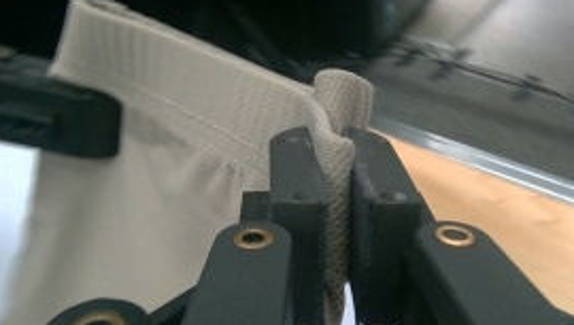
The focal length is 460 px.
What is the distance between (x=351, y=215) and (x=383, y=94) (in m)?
1.513

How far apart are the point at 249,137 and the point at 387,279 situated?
6.1 centimetres

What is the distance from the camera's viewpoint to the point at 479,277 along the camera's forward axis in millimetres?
62

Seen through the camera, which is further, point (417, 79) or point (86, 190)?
point (417, 79)

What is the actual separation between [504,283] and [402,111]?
146.5cm

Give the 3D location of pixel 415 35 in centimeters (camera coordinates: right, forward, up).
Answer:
(49.2, 177.1, 48.5)

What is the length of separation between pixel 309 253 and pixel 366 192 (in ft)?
0.048

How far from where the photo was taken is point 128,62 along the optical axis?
0.146m

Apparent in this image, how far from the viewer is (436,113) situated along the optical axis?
1.437 m

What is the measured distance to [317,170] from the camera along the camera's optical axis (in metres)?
0.091

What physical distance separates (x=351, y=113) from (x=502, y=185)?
254mm

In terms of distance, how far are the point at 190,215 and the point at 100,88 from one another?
0.052 m

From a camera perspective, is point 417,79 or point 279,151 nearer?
point 279,151

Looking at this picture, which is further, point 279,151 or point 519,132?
point 519,132

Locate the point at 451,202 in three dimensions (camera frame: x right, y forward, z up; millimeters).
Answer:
(117, 326, -29)

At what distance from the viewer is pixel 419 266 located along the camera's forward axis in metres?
0.071

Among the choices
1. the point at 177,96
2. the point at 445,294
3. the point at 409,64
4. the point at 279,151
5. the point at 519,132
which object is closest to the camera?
the point at 445,294

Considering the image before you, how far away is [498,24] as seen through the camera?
68.52 inches

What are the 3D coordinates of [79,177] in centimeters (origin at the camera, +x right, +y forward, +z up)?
(-7.5, 16.8, -0.6)

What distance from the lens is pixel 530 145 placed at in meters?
1.280

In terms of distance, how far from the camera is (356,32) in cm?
142.5

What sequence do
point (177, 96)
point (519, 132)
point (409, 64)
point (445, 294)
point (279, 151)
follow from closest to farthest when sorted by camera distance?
point (445, 294) → point (279, 151) → point (177, 96) → point (519, 132) → point (409, 64)

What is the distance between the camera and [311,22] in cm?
145.0
